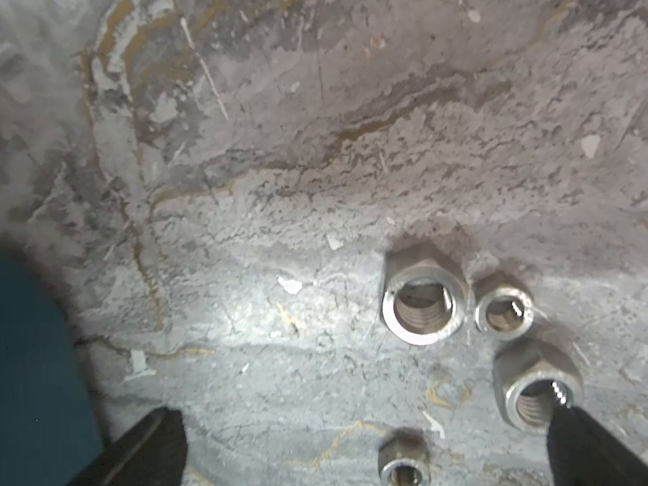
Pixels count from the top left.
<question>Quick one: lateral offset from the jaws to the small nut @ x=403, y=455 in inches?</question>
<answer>right by 0.4 inches</answer>
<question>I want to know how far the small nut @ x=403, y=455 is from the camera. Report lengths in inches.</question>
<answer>5.3 inches</answer>
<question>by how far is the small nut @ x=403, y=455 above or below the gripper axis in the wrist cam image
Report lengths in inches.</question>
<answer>down by 1.8 inches</answer>
